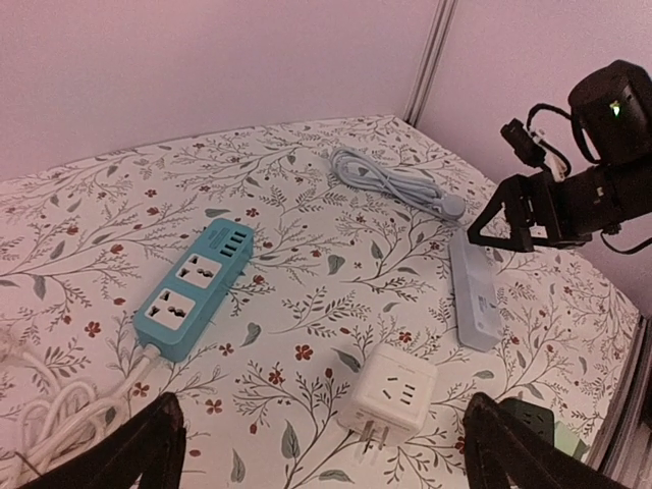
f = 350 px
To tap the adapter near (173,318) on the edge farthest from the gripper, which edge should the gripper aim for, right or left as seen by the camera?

left

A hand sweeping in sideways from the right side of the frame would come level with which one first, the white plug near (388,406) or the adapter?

the white plug

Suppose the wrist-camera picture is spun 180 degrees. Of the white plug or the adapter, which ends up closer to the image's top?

the white plug

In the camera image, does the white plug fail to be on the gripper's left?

yes

